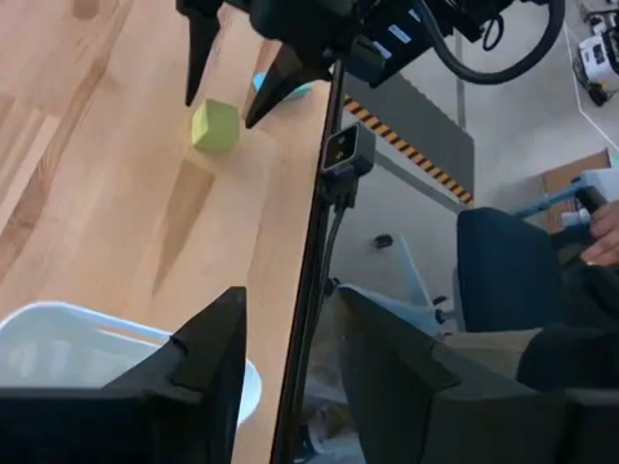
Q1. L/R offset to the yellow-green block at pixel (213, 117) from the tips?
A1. Just about 1.9 in to the left.

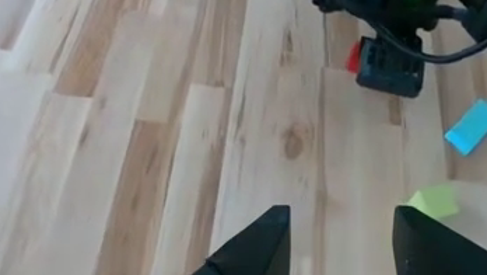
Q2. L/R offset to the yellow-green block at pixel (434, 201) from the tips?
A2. Just about 4.0 in to the right.

